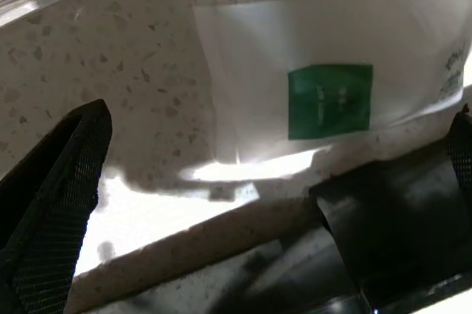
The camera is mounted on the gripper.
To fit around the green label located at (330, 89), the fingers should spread 2.6 cm.
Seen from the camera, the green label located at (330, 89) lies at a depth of 14.6 cm.
